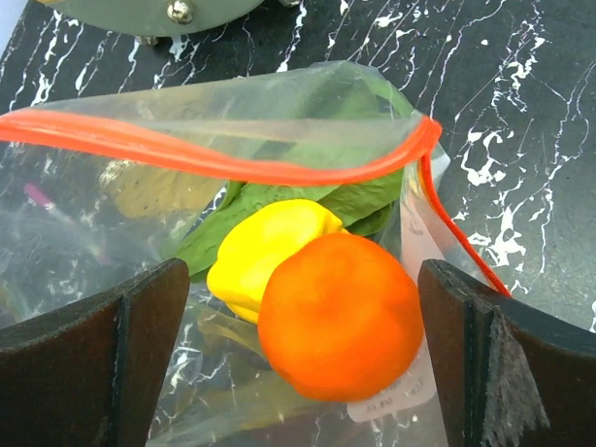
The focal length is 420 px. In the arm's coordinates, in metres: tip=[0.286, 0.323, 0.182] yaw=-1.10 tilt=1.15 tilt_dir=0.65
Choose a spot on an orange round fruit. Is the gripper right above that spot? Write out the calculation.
Orange round fruit: pixel (341, 314)
Spot straight below the gripper: (324, 273)
Gap right in the picture ≈ 0.007 m
Gap up in the picture ≈ -0.016 m
Picture right, in the arm's axes = (cos(yaw), sin(yaw)) = (cos(-1.10), sin(-1.10)) = (0.454, -0.891)
Picture up, in the arm's axes = (-sin(yaw), cos(yaw)) = (0.891, 0.454)
Move = gap right × picture right + gap up × picture up = 0.007 × (0.454, -0.891) + (-0.016) × (0.891, 0.454) = (-0.011, -0.014) m
Goal = tip + move = (0.286, 0.323) + (-0.011, -0.014) = (0.275, 0.309) m
Distance to move = √((-0.011)² + (-0.014)²) = 0.018 m
Lined up (within 0.02 m)? 0.018 < 0.02, so yes
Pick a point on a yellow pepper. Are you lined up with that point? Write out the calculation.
Yellow pepper: pixel (292, 222)
Spot straight below the gripper: (324, 273)
Gap right in the picture ≈ -0.036 m
Gap up in the picture ≈ 0.035 m
Picture right, in the arm's axes = (cos(yaw), sin(yaw)) = (cos(-1.10), sin(-1.10)) = (0.454, -0.891)
Picture up, in the arm's axes = (-sin(yaw), cos(yaw)) = (0.891, 0.454)
Move = gap right × picture right + gap up × picture up = -0.036 × (0.454, -0.891) + 0.035 × (0.891, 0.454) = (0.015, 0.048) m
Goal = tip + move = (0.286, 0.323) + (0.015, 0.048) = (0.301, 0.371) m
Distance to move = √(0.015² + 0.048²) = 0.050 m
Lined up (within 0.02 m)? 0.050 ≥ 0.02, so no
